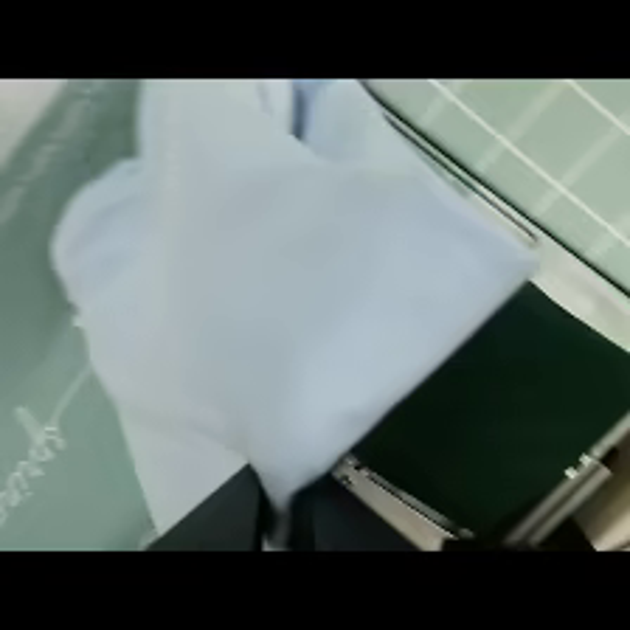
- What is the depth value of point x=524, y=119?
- roughly 0.433 m
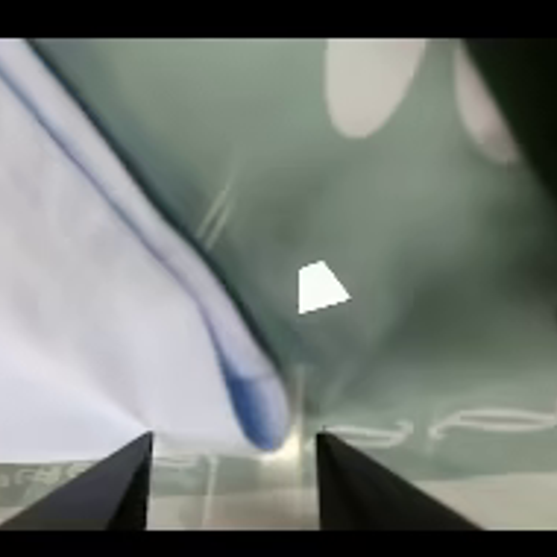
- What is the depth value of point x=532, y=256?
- roughly 0.141 m
